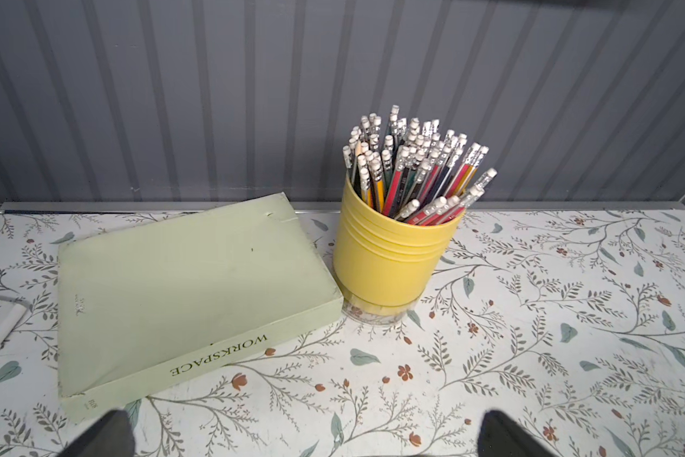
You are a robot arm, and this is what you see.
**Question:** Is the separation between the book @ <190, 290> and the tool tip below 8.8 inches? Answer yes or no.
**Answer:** no

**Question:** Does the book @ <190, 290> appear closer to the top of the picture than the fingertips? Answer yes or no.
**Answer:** yes

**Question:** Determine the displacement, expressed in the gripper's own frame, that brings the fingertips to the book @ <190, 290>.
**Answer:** left 4.6 inches, down 5.7 inches and forward 9.7 inches

